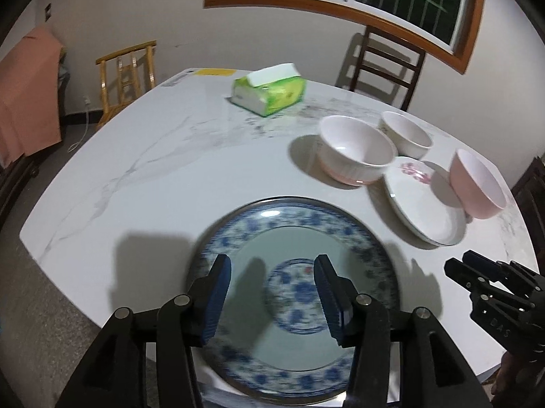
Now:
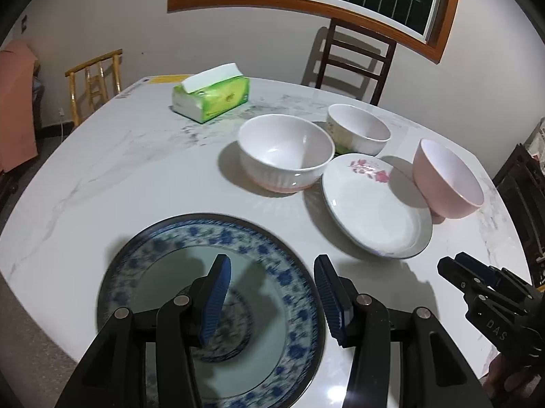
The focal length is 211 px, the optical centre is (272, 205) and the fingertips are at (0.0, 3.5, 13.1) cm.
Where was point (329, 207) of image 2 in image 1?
[391, 200]
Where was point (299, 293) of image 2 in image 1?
[379, 268]
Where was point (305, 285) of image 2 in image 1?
[384, 262]
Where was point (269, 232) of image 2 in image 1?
[353, 217]
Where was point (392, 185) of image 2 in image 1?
[433, 186]
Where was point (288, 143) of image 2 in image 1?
[353, 143]
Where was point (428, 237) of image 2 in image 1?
[463, 232]
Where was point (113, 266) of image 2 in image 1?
[202, 244]
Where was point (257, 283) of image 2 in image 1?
[343, 260]
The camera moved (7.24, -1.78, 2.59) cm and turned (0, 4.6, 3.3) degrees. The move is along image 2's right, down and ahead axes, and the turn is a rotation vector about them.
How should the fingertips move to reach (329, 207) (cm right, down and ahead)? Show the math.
Same point in image 1: (391, 200)
Lens distortion: too large to triangulate
Depth ≈ 22.1 cm
Right of the camera ≈ 6.2 cm
Down from the camera ≈ 0.2 cm
Offset = (right, down, depth) − fingertips = (6.2, 0.2, 22.1) − (0.0, 3.5, 13.1) = (6.2, -3.3, 9.0) cm
Would the fingertips close on that exact spot? no
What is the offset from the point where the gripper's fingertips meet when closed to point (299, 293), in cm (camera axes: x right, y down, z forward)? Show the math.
Same point in image 1: (379, 268)
Lens distortion: too large to triangulate
Depth ≈ 16.9 cm
Right of the camera ≈ 2.3 cm
Down from the camera ≈ 7.5 cm
Offset = (right, down, depth) − fingertips = (2.3, 7.5, 16.9) − (0.0, 3.5, 13.1) = (2.3, 4.0, 3.8) cm
Would the fingertips close on that exact spot? no
